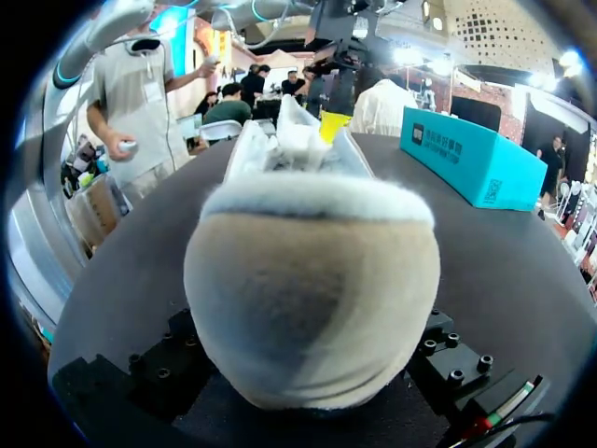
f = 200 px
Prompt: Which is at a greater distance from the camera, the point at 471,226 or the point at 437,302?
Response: the point at 471,226

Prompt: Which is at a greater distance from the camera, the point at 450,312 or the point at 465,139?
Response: the point at 465,139

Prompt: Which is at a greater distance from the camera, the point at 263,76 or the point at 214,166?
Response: the point at 263,76

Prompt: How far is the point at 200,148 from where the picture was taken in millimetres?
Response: 2093 mm

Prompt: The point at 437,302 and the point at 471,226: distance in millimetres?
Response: 164 mm

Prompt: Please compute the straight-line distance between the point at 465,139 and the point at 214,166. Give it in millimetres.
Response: 538 mm

